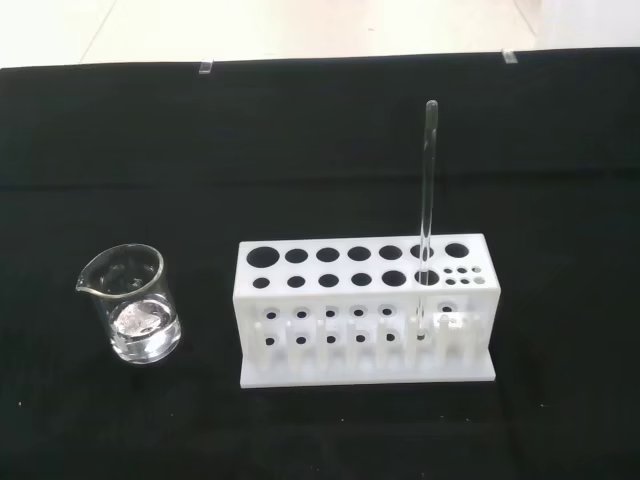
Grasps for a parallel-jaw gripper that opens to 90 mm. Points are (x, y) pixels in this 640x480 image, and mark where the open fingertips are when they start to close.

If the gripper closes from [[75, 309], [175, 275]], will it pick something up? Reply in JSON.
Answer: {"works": true}

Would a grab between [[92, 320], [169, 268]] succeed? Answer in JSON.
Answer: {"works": true}

